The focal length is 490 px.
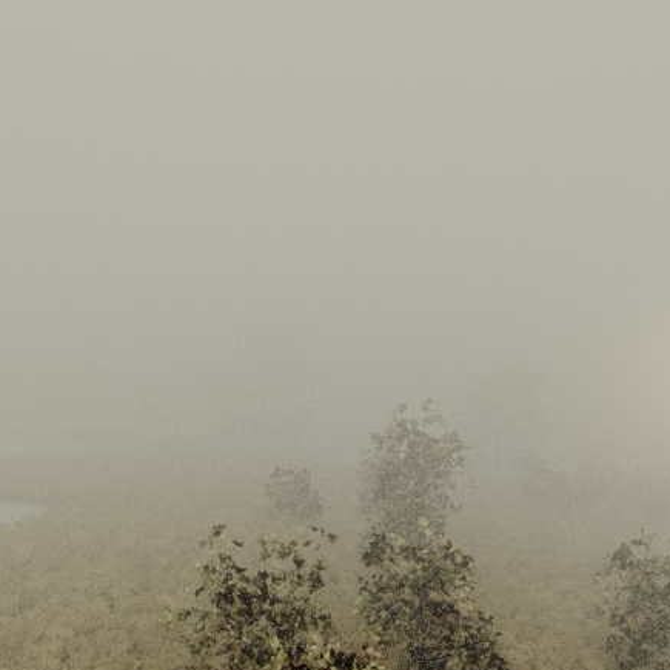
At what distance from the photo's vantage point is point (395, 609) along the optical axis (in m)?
10.3

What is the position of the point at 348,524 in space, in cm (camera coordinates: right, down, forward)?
(85, 1043, 2603)

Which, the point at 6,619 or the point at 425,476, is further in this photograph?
the point at 425,476

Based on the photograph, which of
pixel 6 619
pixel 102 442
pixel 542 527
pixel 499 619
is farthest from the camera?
pixel 102 442

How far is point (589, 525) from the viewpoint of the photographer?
31513 mm

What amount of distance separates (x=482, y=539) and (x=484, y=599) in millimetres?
8714

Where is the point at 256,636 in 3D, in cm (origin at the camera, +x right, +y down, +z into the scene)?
(-134, 532, 838)

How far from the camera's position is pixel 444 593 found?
10.5 m

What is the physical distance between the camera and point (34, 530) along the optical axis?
67.3ft

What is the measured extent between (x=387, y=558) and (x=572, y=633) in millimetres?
7840

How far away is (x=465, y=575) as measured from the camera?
1084 centimetres

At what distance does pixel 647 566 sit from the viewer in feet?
39.2

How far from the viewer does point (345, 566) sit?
61.2 feet

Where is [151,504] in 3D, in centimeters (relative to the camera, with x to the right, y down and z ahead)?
(-966, 925, 2676)

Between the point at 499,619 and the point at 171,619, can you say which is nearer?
the point at 171,619

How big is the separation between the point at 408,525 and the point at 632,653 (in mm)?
8186

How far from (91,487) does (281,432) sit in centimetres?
3451

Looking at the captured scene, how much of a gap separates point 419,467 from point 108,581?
1142 centimetres

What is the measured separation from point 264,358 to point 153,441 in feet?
57.0

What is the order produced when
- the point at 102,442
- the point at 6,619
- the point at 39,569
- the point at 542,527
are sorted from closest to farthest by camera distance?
the point at 6,619
the point at 39,569
the point at 542,527
the point at 102,442

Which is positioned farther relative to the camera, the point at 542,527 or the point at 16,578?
the point at 542,527
